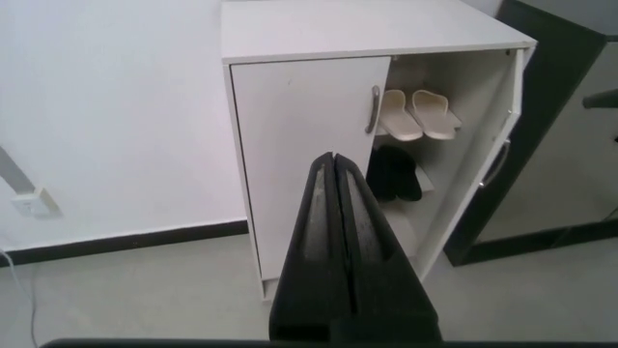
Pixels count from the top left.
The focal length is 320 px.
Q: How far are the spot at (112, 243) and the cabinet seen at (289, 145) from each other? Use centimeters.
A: 91.0 cm.
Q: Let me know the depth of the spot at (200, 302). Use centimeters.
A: 107.7 cm.
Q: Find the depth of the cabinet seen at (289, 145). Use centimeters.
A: 64.3 cm.
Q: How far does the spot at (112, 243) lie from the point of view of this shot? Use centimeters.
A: 115.2 cm.
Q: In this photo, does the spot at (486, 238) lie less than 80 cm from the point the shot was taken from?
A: No.
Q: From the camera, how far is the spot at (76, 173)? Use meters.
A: 0.922 m.
